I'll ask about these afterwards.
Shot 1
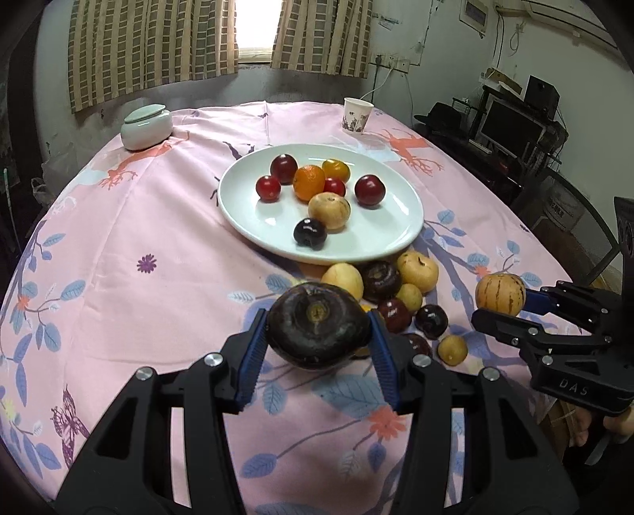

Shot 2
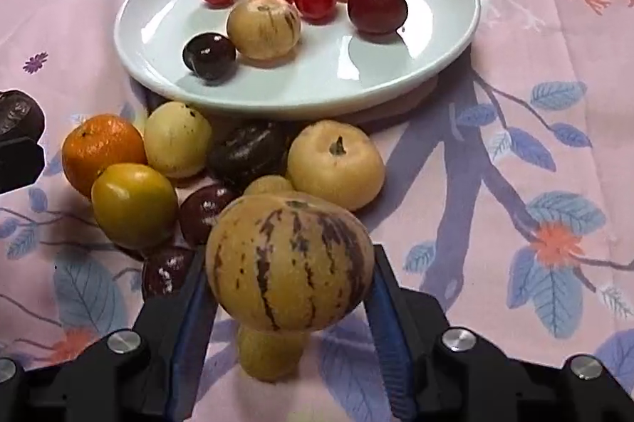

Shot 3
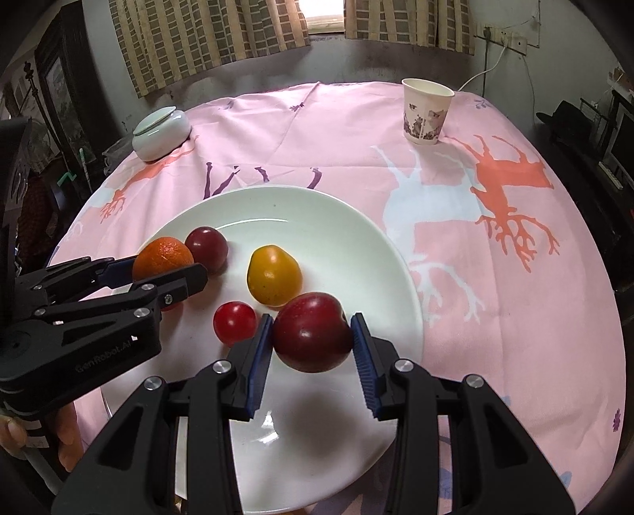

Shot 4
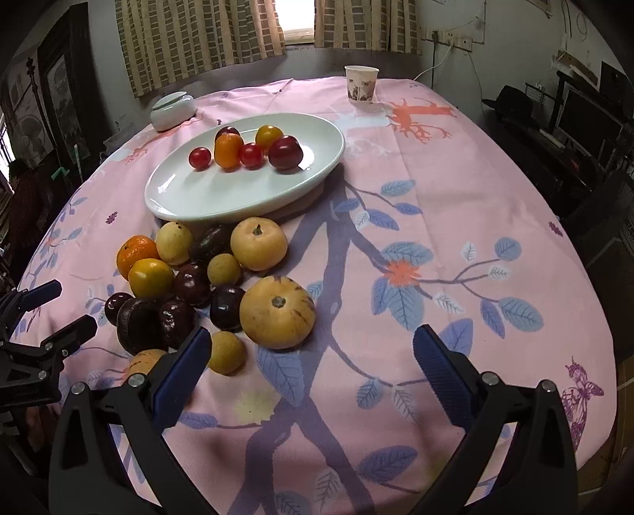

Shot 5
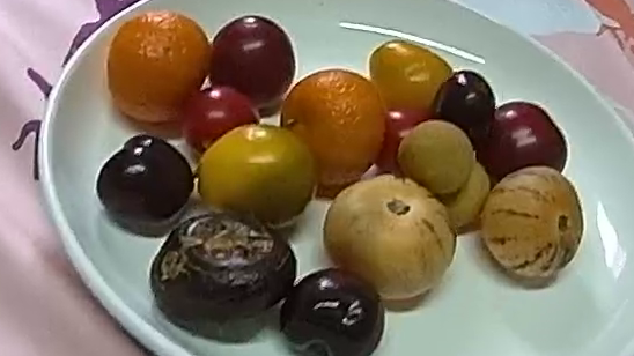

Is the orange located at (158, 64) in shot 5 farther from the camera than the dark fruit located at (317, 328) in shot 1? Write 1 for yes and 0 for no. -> 1
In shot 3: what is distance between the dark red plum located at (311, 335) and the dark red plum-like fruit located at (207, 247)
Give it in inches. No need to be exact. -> 5 inches
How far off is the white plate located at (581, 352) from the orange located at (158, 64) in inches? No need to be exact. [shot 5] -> 8 inches
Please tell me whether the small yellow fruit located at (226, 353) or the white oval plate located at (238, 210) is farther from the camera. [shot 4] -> the white oval plate
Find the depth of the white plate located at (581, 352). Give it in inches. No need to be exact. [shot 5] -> 9 inches
